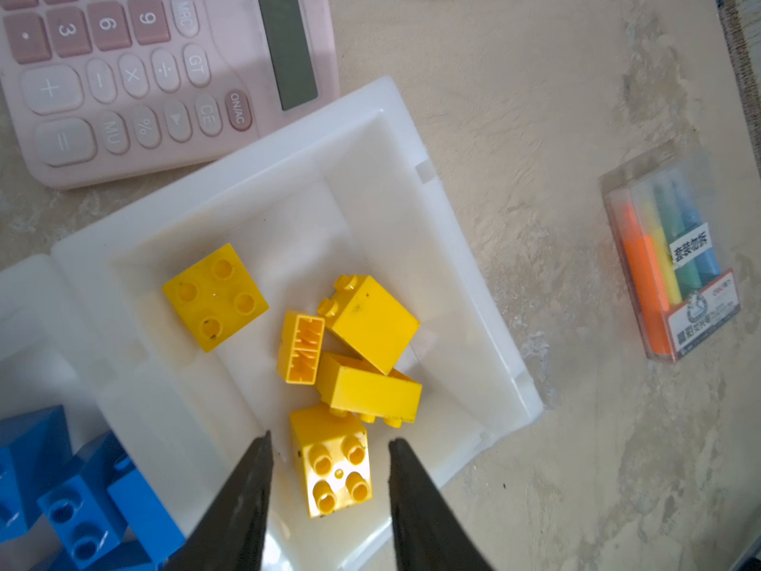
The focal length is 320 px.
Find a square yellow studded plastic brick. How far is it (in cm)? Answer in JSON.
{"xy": [334, 464], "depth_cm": 14.8}
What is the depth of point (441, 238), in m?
0.12
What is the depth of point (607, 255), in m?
0.25
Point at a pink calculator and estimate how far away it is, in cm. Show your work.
Pixel: (138, 87)
Opposite edges: (4, 93), (338, 93)
Span in pixels = 338 - 4 = 334 px
True span: about 14.6 cm
Depth = focal length * true span / span in pixels = 320 * 14.6 / 334 = 14.0 cm
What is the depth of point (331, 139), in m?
0.11
